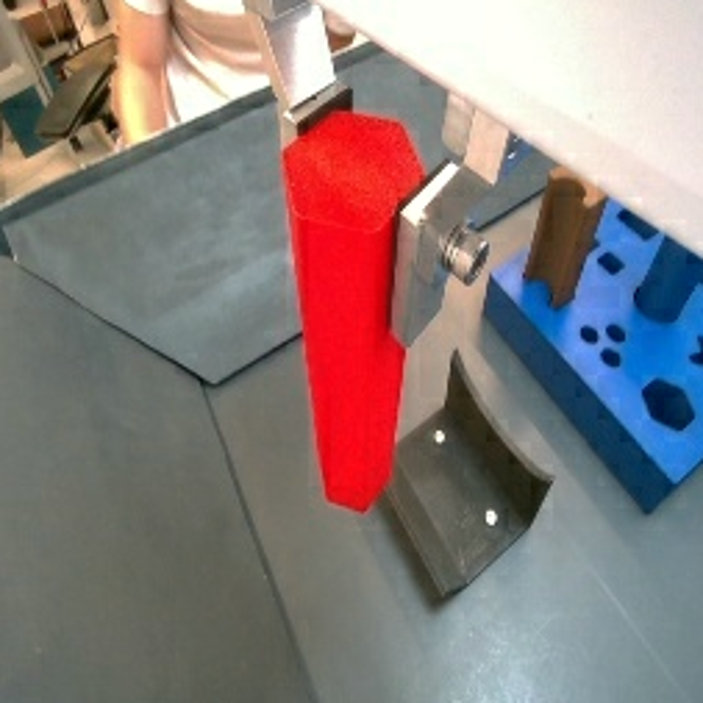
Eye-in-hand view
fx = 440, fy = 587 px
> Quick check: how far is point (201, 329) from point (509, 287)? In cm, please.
They're about 34.7 cm apart.
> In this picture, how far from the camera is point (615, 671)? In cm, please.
The camera is 34.3 cm from point (615, 671).
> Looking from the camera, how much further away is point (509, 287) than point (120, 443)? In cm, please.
by 9.9 cm
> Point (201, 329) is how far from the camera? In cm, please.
I'd estimate 49.1 cm.
